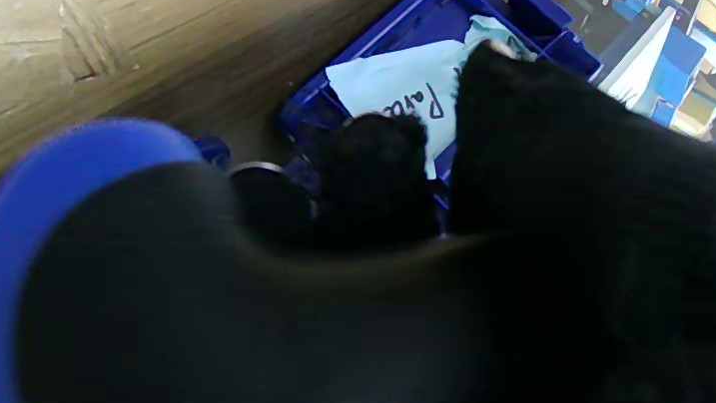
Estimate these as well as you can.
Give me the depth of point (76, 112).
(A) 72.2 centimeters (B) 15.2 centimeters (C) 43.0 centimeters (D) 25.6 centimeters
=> (D) 25.6 centimeters
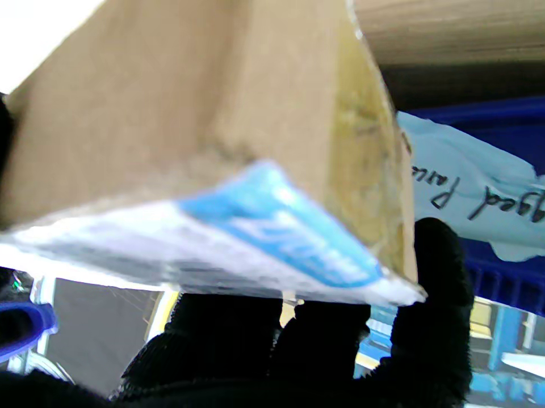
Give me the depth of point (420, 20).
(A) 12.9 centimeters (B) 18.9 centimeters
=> (B) 18.9 centimeters
